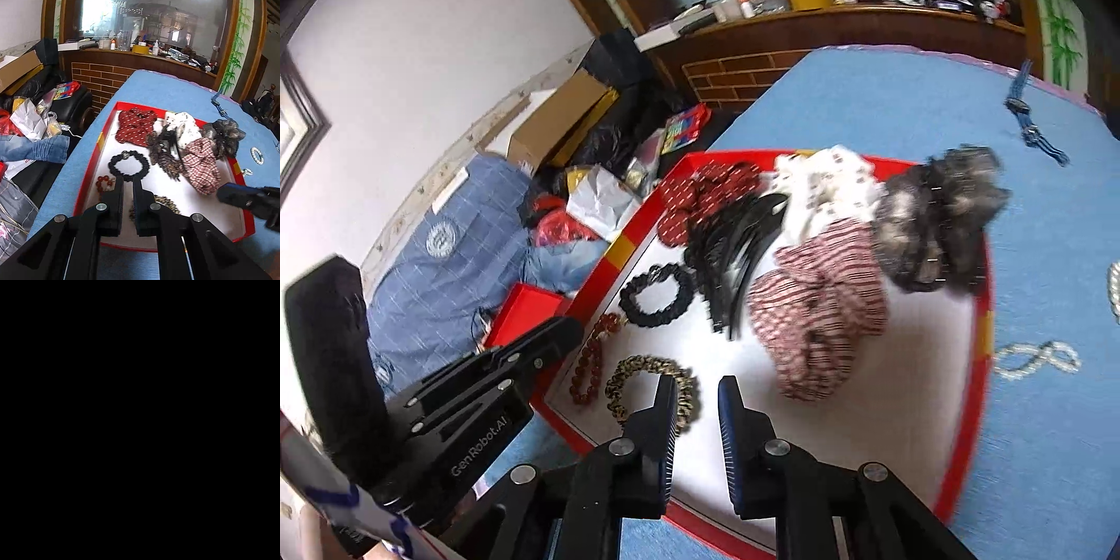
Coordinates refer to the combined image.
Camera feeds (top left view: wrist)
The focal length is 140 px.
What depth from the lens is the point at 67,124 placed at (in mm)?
771

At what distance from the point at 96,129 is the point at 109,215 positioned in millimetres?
217

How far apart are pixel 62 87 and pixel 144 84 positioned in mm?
689

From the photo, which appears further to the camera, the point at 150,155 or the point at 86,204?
the point at 150,155

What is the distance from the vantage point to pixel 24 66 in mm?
502

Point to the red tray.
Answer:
(244,220)

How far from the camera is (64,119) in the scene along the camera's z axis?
29.93 inches

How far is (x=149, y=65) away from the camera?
2.539ft

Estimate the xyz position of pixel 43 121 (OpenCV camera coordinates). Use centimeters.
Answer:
(-53.6, -11.1, 61.8)

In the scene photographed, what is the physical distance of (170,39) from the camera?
77.6 cm

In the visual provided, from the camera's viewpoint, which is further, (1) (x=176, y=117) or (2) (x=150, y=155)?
(1) (x=176, y=117)

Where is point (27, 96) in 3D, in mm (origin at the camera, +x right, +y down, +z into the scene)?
(-643, -263, 555)

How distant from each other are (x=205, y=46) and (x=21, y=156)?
4.448ft

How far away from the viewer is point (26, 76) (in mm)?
545

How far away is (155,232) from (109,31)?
1.231 metres

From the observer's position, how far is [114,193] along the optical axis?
93 millimetres

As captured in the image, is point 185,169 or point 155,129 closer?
point 185,169

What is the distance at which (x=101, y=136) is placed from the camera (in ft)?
0.668
